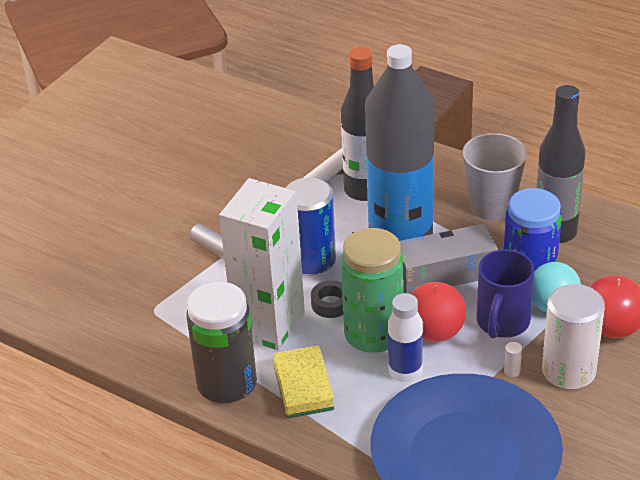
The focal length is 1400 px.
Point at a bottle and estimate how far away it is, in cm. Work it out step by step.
Location: (564, 160)
Opposite edges: (538, 161), (583, 165)
Size in the image = √((583 - 538)² + (165 - 161)²) = 45 px
Real size ≈ 5.9 cm
Distance = focal length × real size / size in the image = 1400 × 5.9 / 45 = 183.6 cm
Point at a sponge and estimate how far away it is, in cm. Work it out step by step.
Location: (303, 382)
Opposite edges: (279, 387), (327, 376)
Size in the image = √((327 - 279)² + (387 - 376)²) = 49 px
Real size ≈ 6.0 cm
Distance = focal length × real size / size in the image = 1400 × 6.0 / 49 = 171.4 cm
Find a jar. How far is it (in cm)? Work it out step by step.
Location: (221, 342)
Opposite edges: (214, 282), (227, 402)
Size in the image = √((227 - 214)² + (402 - 282)²) = 121 px
Real size ≈ 15.3 cm
Distance = focal length × real size / size in the image = 1400 × 15.3 / 121 = 177.0 cm
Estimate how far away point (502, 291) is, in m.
1.726
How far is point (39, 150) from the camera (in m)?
2.115
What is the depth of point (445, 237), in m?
1.851
